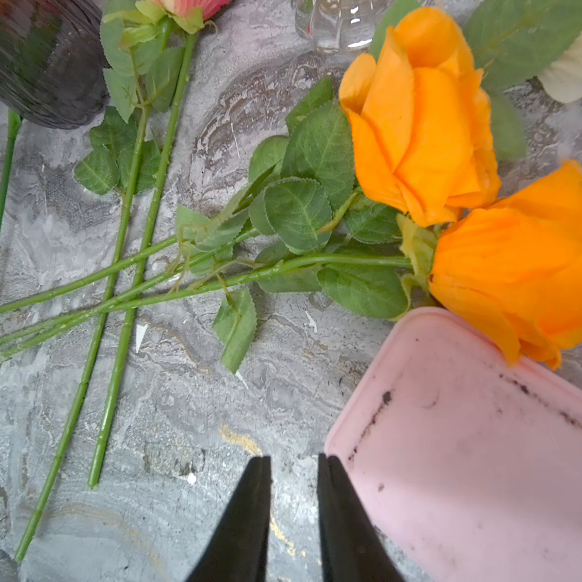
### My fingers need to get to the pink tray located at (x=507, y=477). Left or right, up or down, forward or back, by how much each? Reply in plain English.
Seen from the gripper's frame, the fingertips reach the pink tray located at (x=507, y=477) by moving 80mm to the right, 29mm down and 19mm forward.

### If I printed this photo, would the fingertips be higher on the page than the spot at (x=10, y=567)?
Yes.

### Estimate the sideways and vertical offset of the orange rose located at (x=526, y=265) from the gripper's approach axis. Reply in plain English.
The sideways and vertical offset from the gripper's axis to the orange rose located at (x=526, y=265) is 76mm to the right and 45mm up.

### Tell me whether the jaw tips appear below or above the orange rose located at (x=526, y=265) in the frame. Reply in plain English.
In the frame, the jaw tips are below the orange rose located at (x=526, y=265).

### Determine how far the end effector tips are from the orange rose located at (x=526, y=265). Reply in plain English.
Measured from the fingertips, the orange rose located at (x=526, y=265) is 97mm away.

